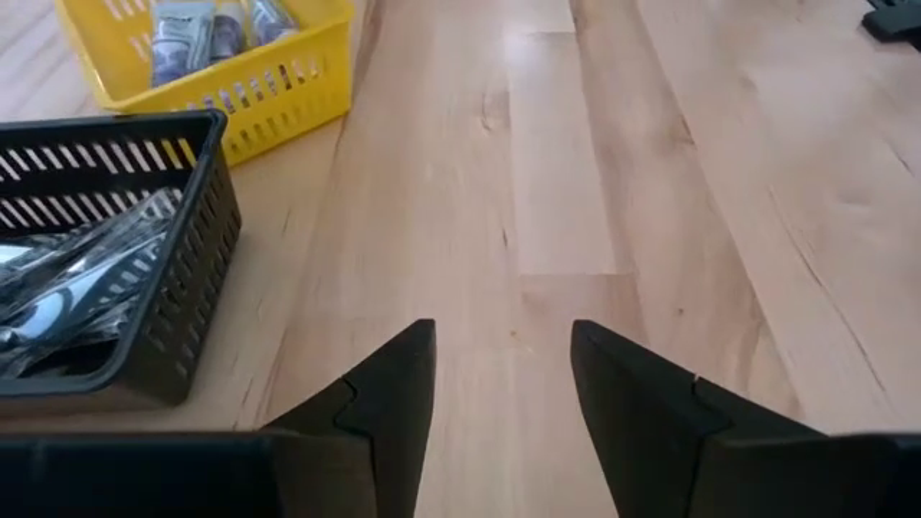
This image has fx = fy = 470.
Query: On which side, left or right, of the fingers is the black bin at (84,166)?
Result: Left
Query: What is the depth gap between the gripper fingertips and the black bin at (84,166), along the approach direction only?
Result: 9.4 cm
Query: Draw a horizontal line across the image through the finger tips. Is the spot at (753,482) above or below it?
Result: Below
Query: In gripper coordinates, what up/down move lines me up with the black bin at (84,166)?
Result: Up 2.8 cm
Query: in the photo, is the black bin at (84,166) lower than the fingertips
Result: No
